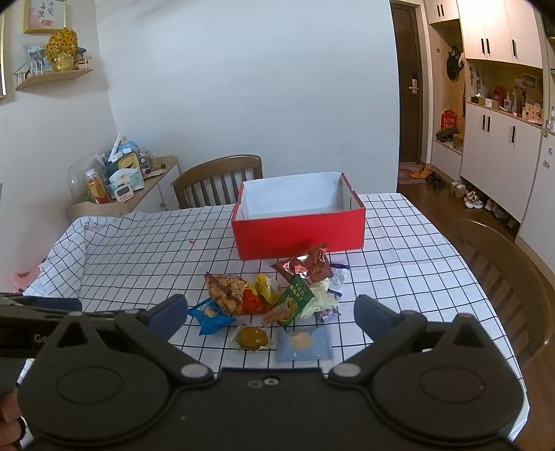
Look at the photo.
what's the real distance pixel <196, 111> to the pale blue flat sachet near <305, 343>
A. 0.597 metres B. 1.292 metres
B
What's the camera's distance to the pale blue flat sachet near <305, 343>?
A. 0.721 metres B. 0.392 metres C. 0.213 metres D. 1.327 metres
B
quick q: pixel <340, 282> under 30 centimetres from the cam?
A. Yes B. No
B
